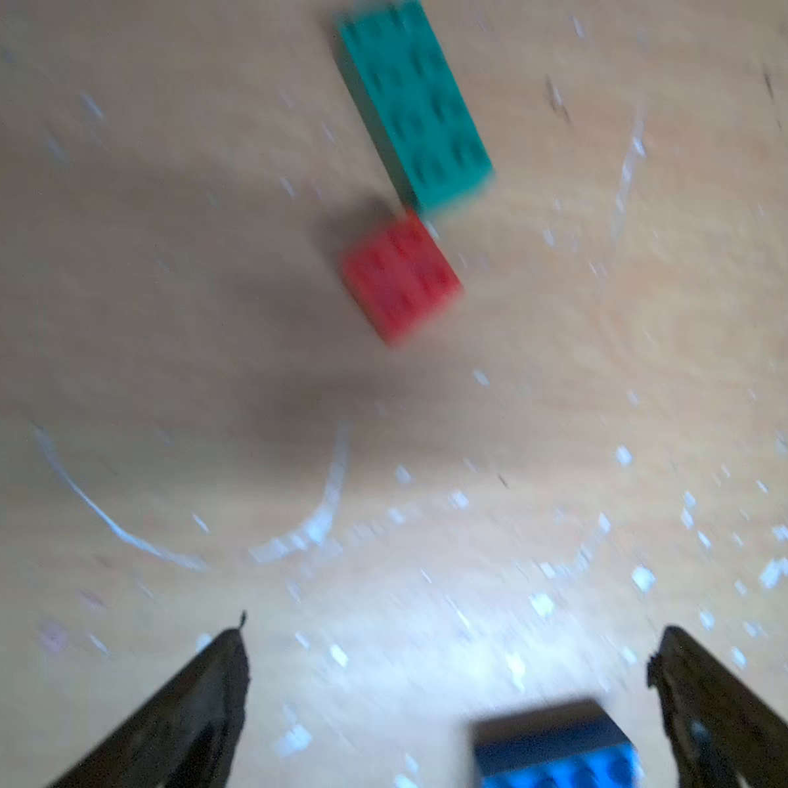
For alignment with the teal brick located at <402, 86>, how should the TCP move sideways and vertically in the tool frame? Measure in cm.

left: 1.3 and up: 11.0

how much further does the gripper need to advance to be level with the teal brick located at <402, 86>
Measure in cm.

12.6

